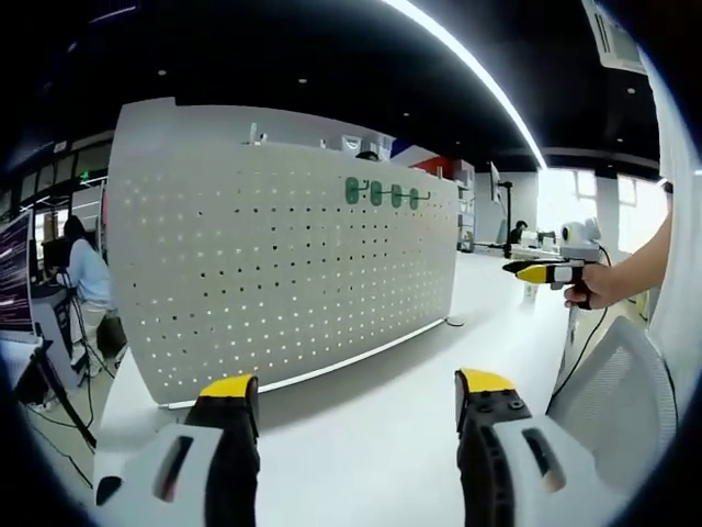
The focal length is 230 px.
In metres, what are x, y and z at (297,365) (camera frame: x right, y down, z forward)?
(-0.096, 0.162, 0.358)

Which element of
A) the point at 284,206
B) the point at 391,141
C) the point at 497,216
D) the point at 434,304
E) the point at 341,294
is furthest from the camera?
the point at 497,216

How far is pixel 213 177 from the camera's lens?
0.777ft

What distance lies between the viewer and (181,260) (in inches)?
9.13

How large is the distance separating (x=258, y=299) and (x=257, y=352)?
0.09 metres

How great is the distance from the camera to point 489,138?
135.27 inches

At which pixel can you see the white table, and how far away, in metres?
(362, 429), 0.261 metres

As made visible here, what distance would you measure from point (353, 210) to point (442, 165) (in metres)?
4.92

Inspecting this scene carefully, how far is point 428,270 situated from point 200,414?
519 mm

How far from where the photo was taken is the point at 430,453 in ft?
0.69

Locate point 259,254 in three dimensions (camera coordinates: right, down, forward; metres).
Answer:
(-0.128, -0.020, 0.294)

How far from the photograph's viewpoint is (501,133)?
3130 millimetres

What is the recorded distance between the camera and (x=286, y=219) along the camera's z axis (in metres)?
0.31

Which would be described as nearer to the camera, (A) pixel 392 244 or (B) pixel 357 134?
(A) pixel 392 244

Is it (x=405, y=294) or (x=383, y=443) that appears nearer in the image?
(x=383, y=443)

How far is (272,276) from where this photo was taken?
1.020 feet

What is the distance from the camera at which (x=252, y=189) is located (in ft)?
0.89

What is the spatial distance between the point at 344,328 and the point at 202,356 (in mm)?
246
